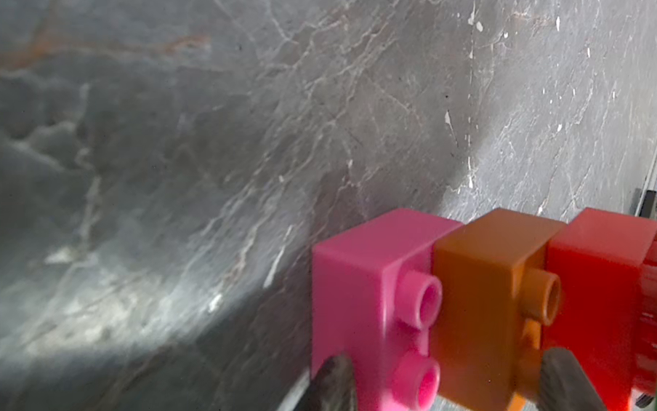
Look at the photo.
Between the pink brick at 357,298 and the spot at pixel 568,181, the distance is 0.19 metres.
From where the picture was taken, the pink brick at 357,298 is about 0.10 metres away.
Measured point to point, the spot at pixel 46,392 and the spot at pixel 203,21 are 0.05 metres apart.
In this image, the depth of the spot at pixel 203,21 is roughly 0.08 metres.
